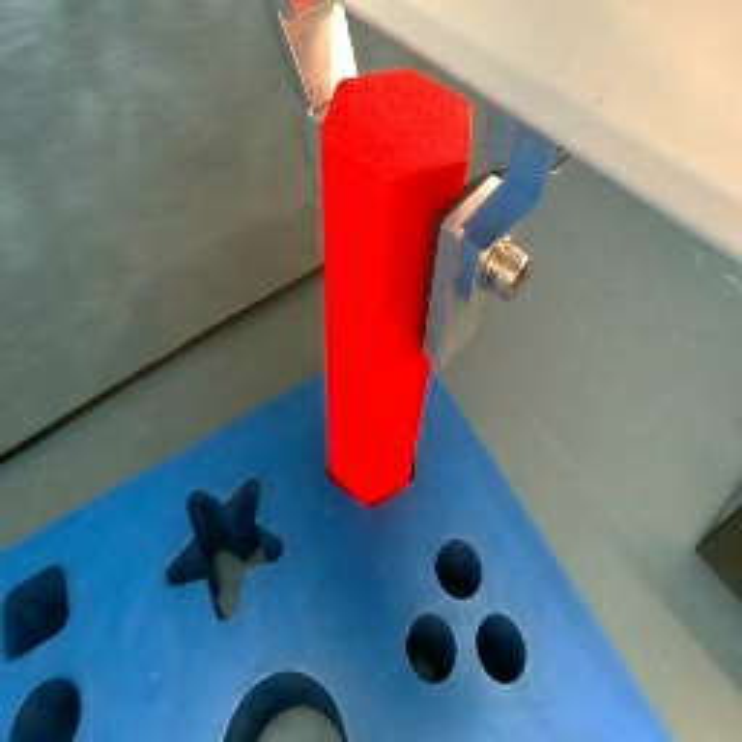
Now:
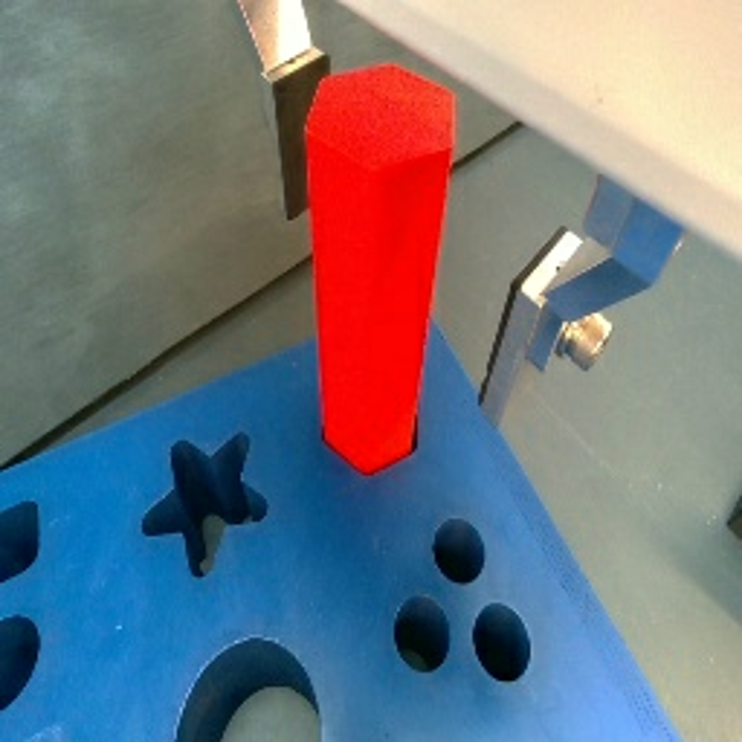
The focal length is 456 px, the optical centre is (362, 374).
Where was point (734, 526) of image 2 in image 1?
[703, 550]
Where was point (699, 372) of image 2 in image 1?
[687, 404]
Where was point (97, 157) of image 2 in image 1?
[142, 162]
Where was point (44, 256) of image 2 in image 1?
[93, 246]
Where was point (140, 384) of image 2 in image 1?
[169, 365]
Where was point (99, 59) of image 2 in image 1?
[149, 75]
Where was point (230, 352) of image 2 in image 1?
[250, 344]
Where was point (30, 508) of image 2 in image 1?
moved
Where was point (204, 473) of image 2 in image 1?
moved
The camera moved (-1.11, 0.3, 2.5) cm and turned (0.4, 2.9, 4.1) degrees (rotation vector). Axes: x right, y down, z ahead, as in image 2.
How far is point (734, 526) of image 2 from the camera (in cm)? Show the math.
Same point in image 1: (703, 550)
Lens distortion: small, but non-square pixels can throw off triangulation
Depth ≈ 22.1 cm
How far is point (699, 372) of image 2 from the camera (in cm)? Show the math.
Same point in image 1: (687, 404)
Lens distortion: small
With the camera's turn undone = (687, 404) rotated by (-0.4, -2.9, -4.1) degrees = (655, 384)
Disparity in x = 655 - 699 = -44 px
Pixels from centre = 655 - 362 = 293 px
Depth = (focal length * move right - pixels from centre * move ahead) / disparity = (456 * (-1.11) - 293 * 2.5) / (-44) = (-506.16 - 732.5) / (-44) = -1238.66 / (-44) = 28.2 cm
